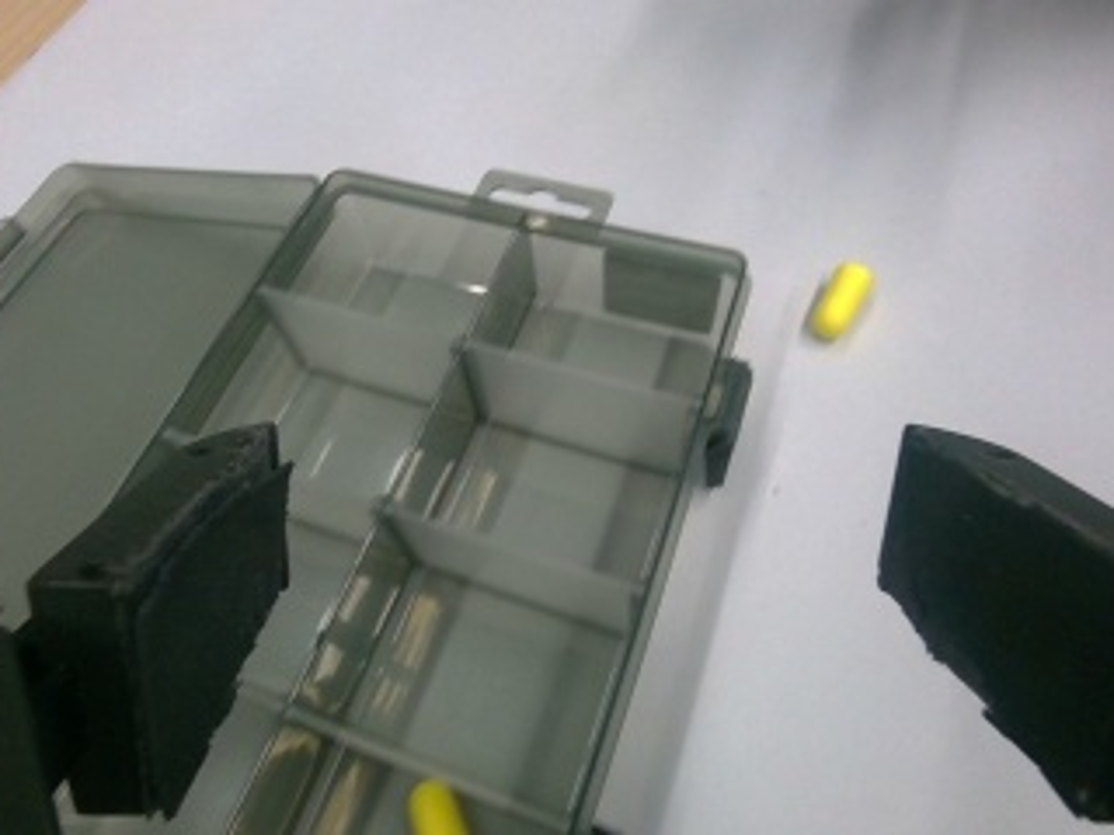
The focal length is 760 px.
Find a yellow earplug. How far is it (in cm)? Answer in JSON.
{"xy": [844, 297], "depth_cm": 23.2}
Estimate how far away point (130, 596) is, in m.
0.06
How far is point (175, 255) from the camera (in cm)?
27.4
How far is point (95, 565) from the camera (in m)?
0.07
